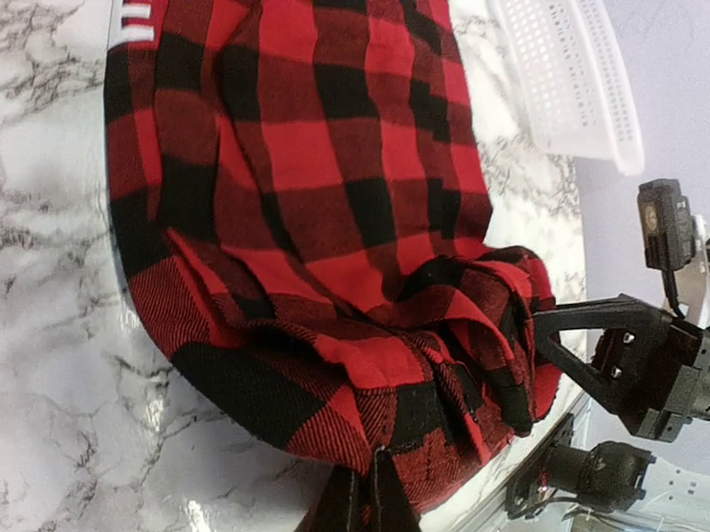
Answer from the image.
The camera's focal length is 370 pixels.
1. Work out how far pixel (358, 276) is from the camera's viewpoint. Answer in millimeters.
About 208 millimeters
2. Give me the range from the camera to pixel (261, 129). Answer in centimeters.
About 17.5 centimeters
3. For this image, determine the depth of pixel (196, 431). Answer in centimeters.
About 16.3 centimeters
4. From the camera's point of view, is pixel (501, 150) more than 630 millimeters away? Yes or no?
No
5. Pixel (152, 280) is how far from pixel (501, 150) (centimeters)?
About 32.8 centimeters
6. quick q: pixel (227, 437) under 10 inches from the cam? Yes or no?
Yes
